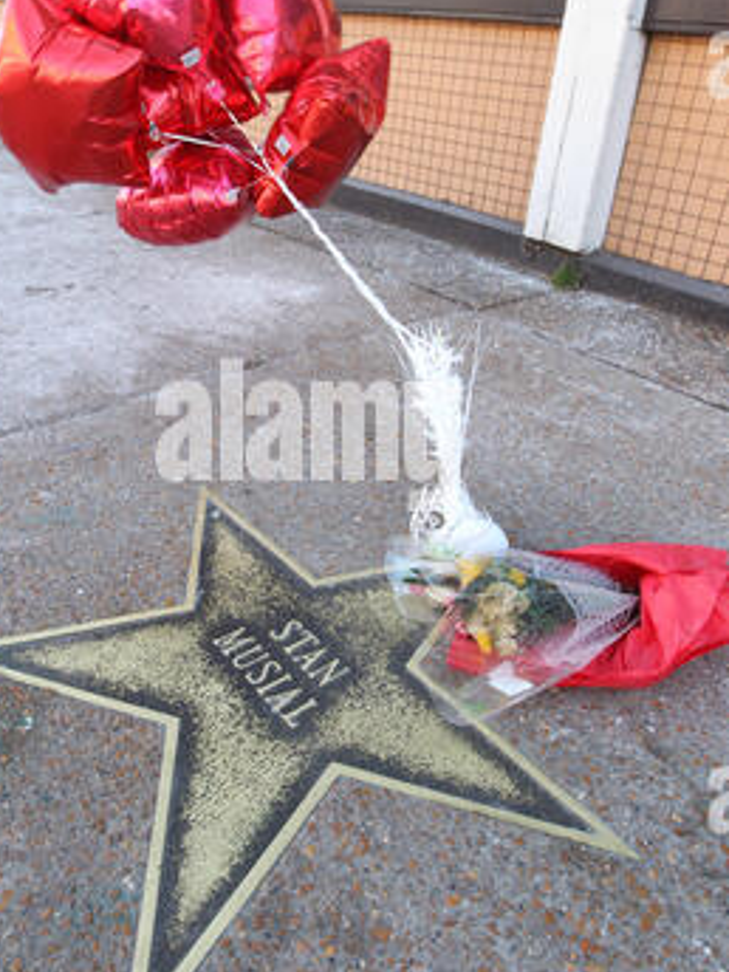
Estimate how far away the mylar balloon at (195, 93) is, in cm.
214.3
